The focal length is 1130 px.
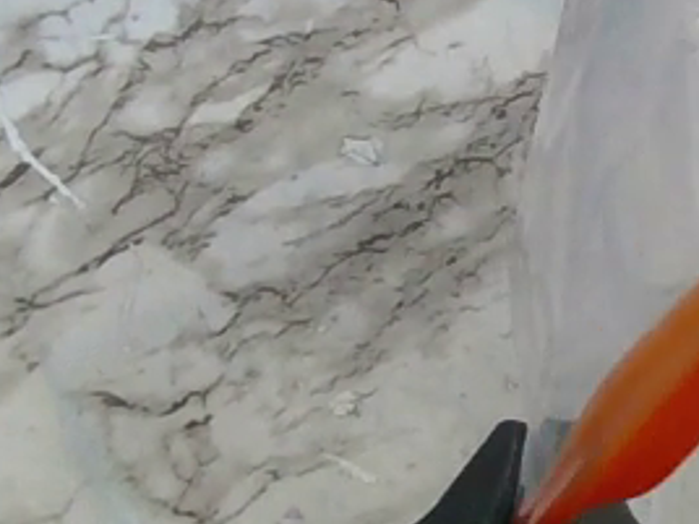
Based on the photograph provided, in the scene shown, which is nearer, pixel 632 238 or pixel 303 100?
pixel 303 100

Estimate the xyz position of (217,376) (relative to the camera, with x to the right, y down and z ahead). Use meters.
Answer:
(-0.032, 0.030, 0.301)

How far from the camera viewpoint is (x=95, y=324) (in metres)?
0.293

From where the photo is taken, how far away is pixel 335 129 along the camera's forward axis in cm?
31.1

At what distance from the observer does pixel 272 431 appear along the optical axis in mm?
305

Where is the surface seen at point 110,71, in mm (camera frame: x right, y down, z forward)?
(-56, -46, 296)

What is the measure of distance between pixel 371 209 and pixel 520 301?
0.051m

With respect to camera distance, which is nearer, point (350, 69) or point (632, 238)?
point (350, 69)

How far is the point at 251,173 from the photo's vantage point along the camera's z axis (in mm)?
305

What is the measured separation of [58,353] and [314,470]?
70 millimetres

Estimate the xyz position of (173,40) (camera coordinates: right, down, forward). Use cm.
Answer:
(-4.2, -5.5, 30.0)

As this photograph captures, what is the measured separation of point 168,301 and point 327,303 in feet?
0.133

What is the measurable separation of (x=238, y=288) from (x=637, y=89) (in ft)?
0.443

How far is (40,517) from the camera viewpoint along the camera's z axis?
0.948ft

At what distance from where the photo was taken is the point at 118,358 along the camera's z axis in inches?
11.60

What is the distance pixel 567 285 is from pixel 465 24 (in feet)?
0.265

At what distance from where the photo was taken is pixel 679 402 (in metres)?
0.107

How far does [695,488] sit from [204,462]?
0.495 feet

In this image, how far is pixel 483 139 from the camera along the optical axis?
12.74 inches

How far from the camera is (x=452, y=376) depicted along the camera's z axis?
319mm
